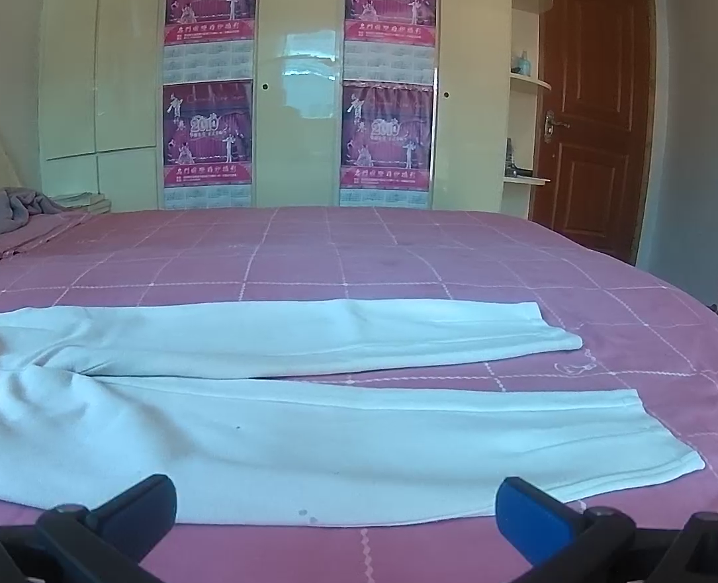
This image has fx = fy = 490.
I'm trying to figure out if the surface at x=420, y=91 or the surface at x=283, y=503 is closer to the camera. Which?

the surface at x=283, y=503

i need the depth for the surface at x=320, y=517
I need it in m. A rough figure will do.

around 0.3 m

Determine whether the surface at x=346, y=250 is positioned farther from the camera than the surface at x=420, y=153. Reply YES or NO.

NO

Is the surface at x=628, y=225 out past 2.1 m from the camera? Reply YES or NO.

YES

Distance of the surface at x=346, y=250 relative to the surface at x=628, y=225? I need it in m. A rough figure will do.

around 2.6 m

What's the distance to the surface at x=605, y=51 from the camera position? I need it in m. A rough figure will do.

around 2.5 m

